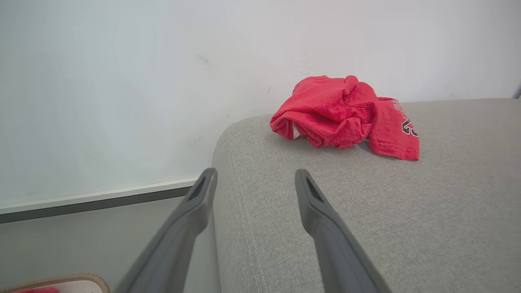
object length the clothing: 19.0 cm.
the large grey fabric seat cushion camera depth: 20.7 cm.
3D dist the dark baseboard at x=100, y=204 to the large grey fabric seat cushion at x=429, y=210: 82.6 cm.
